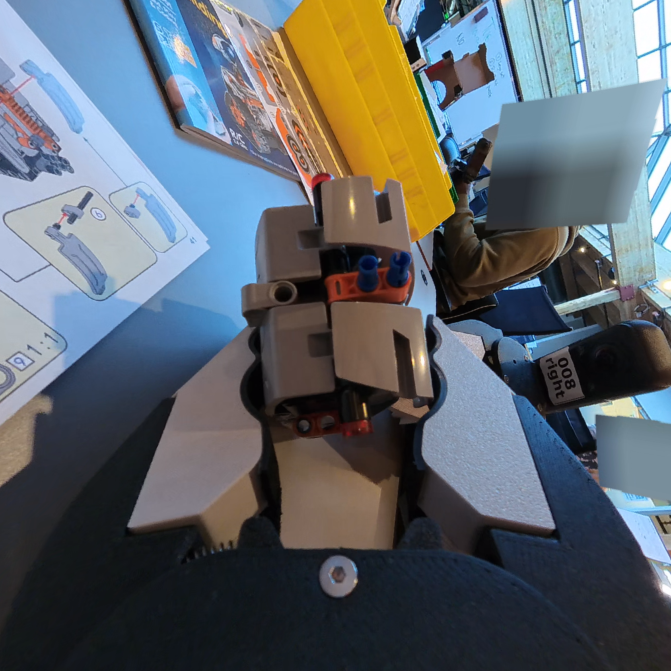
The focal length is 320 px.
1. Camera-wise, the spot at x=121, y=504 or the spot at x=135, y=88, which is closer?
The spot at x=121, y=504
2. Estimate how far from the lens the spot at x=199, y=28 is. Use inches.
Approximately 8.9in
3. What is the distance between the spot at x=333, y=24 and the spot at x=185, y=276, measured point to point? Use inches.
Approximately 14.8in
